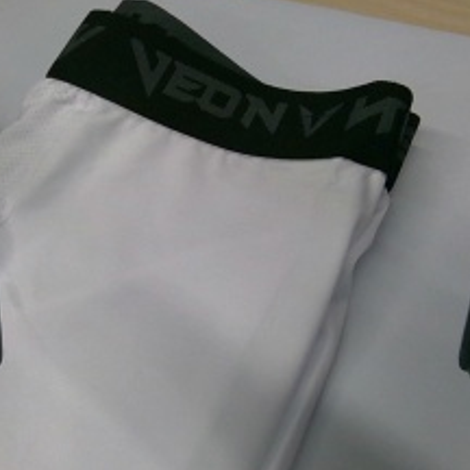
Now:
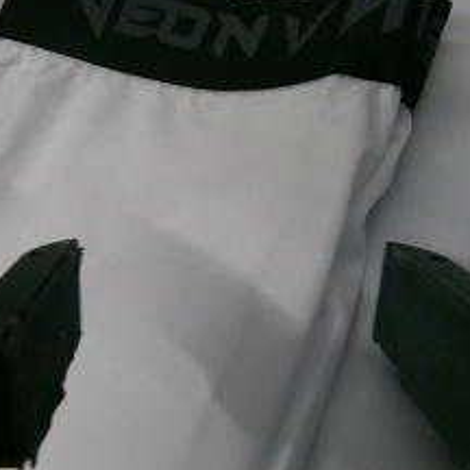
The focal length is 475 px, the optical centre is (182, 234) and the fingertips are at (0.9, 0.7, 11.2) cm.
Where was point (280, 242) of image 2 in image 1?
[287, 279]
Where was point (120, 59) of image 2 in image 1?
[165, 116]
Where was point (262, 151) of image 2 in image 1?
[276, 206]
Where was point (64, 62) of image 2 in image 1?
[115, 109]
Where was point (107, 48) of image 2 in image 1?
[155, 105]
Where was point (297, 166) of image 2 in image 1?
[305, 221]
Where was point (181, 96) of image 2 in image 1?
[213, 153]
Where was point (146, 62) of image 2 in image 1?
[187, 121]
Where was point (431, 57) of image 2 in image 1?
[404, 155]
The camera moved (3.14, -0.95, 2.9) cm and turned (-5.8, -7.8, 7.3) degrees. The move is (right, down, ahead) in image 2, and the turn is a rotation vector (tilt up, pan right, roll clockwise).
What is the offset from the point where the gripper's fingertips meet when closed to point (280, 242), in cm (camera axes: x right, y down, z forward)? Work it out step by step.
Same point in image 1: (287, 279)
Lens distortion: small
With the camera's turn undone = (287, 279) rotated by (5.8, 7.8, -7.3) degrees = (359, 213)
Parallax in x = 359 − 280 = 79 px
Pixels from centre = 359 − 182 = 177 px
Depth = (focal length × move right − pixels from centre × move ahead) ÷ parallax = (475 × 3.14 − 177 × 2.9) ÷ 79 = (1491.5 − 513.3) ÷ 79 = 978.2 ÷ 79 = 12.4 cm
Right of the camera = (x − centre x) × depth ÷ focal length = (280 − 182) × 12.4 ÷ 475 = 2.6 cm
Down from the camera = (y − centre y) × depth ÷ focal length = (242 − 234) × 12.4 ÷ 475 = 0.2 cm
From the fingertips = (right, down, depth) − fingertips = (2.6, 0.2, 12.4) − (0.9, 0.7, 11.2) = (1.7, -0.5, 1.2) cm
Between the fingers? maybe
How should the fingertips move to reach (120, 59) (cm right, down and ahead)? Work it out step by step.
Same point in image 1: (165, 116)
Lens distortion: small
With the camera's turn undone = (165, 116) rotated by (5.8, 7.8, -7.3) degrees = (212, 62)
Parallax in x = 212 − 120 = 92 px
Pixels from centre = 212 − 182 = 30 px
Depth = (focal length × move right − pixels from centre × move ahead) ÷ parallax = (475 × 3.14 − 30 × 2.9) ÷ 92 = (1491.5 − 87) ÷ 92 = 1404.5 ÷ 92 = 15.3 cm
Right of the camera = (x − centre x) × depth ÷ focal length = (120 − 182) × 15.3 ÷ 475 = -2.0 cm
Down from the camera = (y − centre y) × depth ÷ focal length = (59 − 234) × 15.3 ÷ 475 = -5.6 cm
From the fingertips = (right, down, depth) − fingertips = (-2.0, -5.6, 15.3) − (0.9, 0.7, 11.2) = (-2.9, -6.3, 4.1) cm
Between the fingers? no
